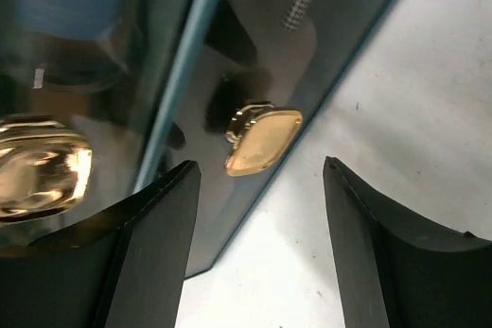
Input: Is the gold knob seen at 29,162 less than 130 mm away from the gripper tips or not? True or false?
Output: True.
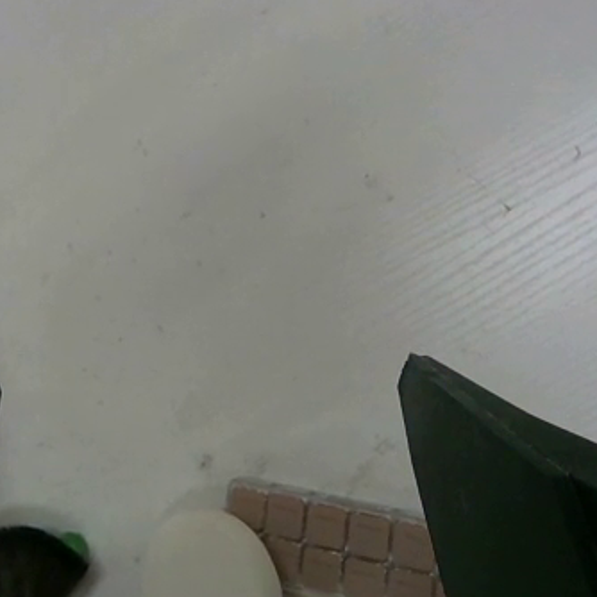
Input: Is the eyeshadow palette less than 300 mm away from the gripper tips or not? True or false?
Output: True.
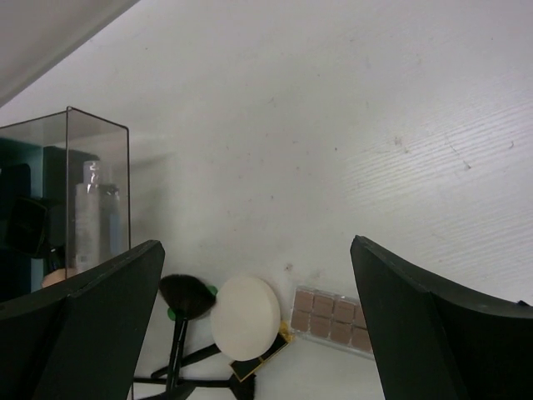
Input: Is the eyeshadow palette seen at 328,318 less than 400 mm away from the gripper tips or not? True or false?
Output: True.
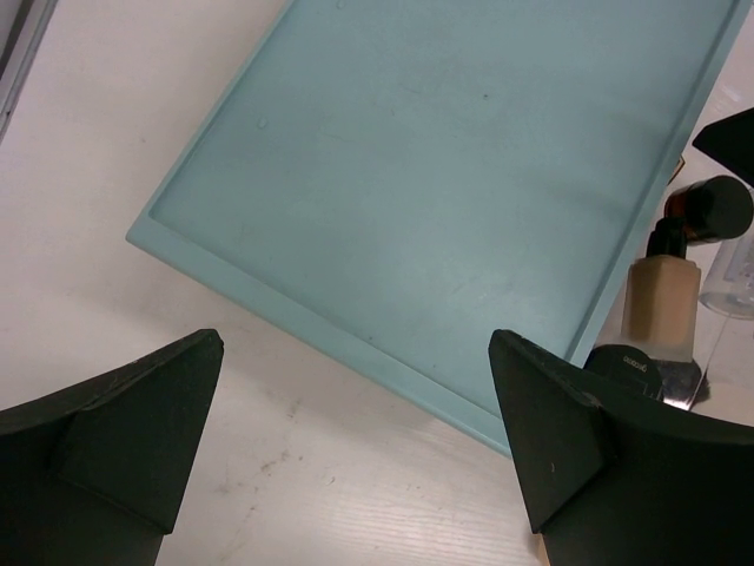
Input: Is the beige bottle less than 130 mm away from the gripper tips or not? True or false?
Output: False.
